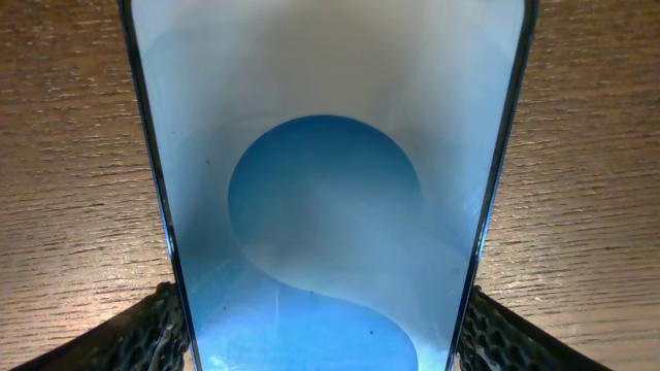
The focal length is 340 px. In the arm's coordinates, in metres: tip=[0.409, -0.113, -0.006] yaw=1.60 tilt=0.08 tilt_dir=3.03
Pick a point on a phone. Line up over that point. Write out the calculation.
Phone: pixel (328, 104)
Going straight down, the gripper lands at: (327, 304)
Gap right in the image ≈ 0.000 m
Gap up in the image ≈ 0.057 m
Image right, in the arm's axes = (cos(yaw), sin(yaw)) = (cos(1.60), sin(1.60)) = (-0.029, 1.000)
Image up, in the arm's axes = (-sin(yaw), cos(yaw)) = (-1.000, -0.029)
Move = gap right × image right + gap up × image up = 0.000 × (-0.029, 1.000) + 0.057 × (-1.000, -0.029) = (-0.057, -0.002) m
Goal = tip + move = (0.409, -0.113) + (-0.057, -0.002) = (0.352, -0.115) m
Distance to move = √((-0.057)² + (-0.002)²) = 0.057 m
Lined up before the move (within 0.02 m)? 0.057 ≥ 0.02, so no
